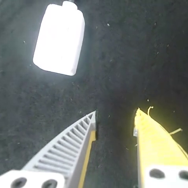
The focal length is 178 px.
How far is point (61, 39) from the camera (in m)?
0.133
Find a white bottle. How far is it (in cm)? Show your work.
Location: (58, 38)
Opposite edges: (39, 32), (82, 41)
Size in pixels = sqrt((82 - 39)**2 + (41 - 32)**2) = 44 px
Real size ~ 3.2 cm
Depth = focal length * real size / size in pixels = 178 * 3.2 / 44 = 12.9 cm
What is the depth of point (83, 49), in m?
0.154
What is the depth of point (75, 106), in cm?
15.2
